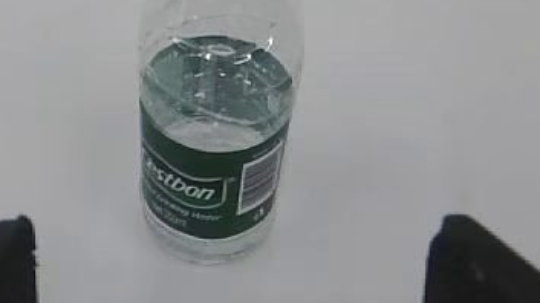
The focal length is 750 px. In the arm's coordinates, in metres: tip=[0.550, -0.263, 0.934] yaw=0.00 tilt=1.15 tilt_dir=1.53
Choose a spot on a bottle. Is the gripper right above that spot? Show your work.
Bottle: at (214, 173)
Going straight down, the gripper lands: below the picture
Error right in the picture ≈ 0.010 m
Error up in the picture ≈ 0.093 m
Picture right, in the arm's axes = (cos(yaw), sin(yaw)) = (cos(0.00), sin(0.00)) = (1.000, 0.000)
Picture up, in the arm's axes = (-sin(yaw), cos(yaw)) = (0.000, 1.000)
Move = error right × picture right + error up × picture up = 0.010 × (1.000, 0.000) + 0.093 × (0.000, 1.000) = (0.010, 0.093) m
Goal = tip + move = (0.550, -0.263) + (0.010, 0.093) = (0.560, -0.170) m
Length of the move = √(0.010² + 0.093²) = 0.094 m
Lined up (within 0.02 m)? 0.094 ≥ 0.02, so no
